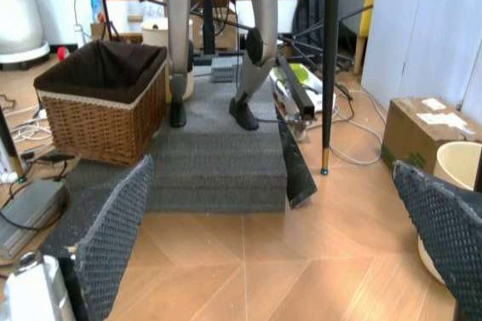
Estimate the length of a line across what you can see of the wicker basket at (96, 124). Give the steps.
True span ~ 45.3 cm
Opposite edges: (52, 134), (165, 109)
Apparent span = sqrt((165 - 52)**2 + (134 - 109)**2) = 116 px
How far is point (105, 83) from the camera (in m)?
1.325
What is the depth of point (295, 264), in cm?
86.1
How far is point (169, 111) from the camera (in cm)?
137.3
